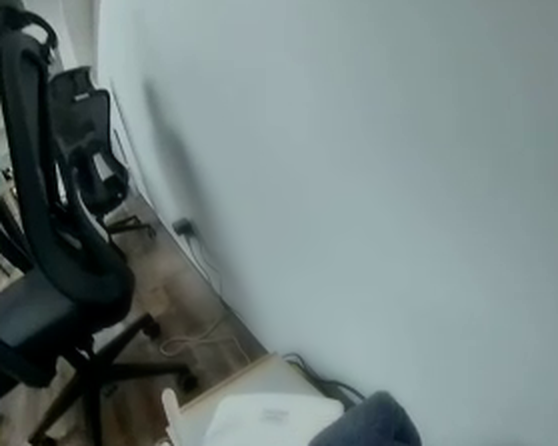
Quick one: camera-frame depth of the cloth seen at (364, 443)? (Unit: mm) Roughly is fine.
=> The cloth seen at (364, 443) lies at roughly 77 mm from the camera.
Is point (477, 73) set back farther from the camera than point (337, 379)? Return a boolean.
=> false
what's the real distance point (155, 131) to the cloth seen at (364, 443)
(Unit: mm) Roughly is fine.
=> The real-world distance between point (155, 131) and the cloth seen at (364, 443) is approximately 1044 mm.
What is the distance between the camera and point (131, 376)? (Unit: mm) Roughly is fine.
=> Measured from the camera, point (131, 376) is 874 mm away.
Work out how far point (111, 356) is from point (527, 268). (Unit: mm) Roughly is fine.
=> Point (111, 356) and point (527, 268) are 1187 mm apart.
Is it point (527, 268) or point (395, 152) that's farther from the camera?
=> Of the pair point (527, 268) and point (395, 152), the one farther out is point (395, 152).
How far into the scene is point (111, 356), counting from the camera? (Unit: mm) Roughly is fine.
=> The distance from the camera to point (111, 356) is 968 mm.
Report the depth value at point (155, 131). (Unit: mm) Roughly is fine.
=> Measured from the camera, point (155, 131) is 970 mm away.
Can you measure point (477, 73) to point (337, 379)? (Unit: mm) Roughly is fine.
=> From point (477, 73) to point (337, 379) it is 481 mm.
